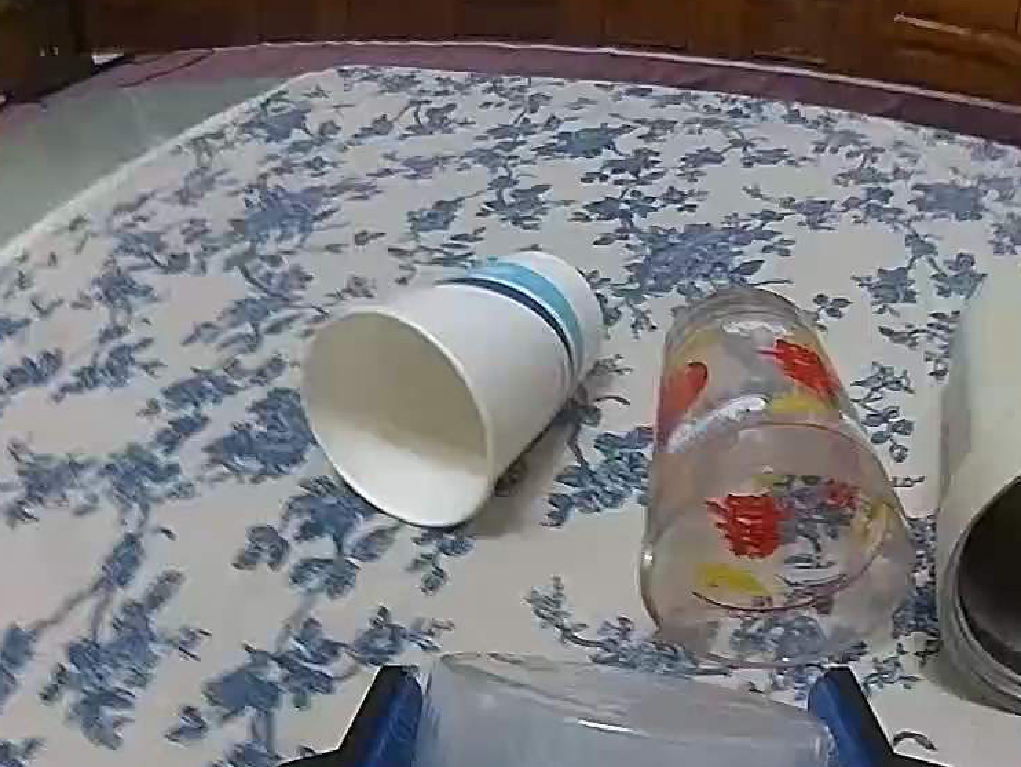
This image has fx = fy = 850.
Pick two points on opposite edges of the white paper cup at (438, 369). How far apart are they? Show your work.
Physical size ≈ 9.7 cm
Opposite edges: (348, 483), (533, 252)
Size in pixels = sqrt((533 - 348)^2 + (483 - 252)^2) = 296 px
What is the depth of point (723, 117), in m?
0.556
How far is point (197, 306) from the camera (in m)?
0.361
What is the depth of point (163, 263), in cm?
39.7
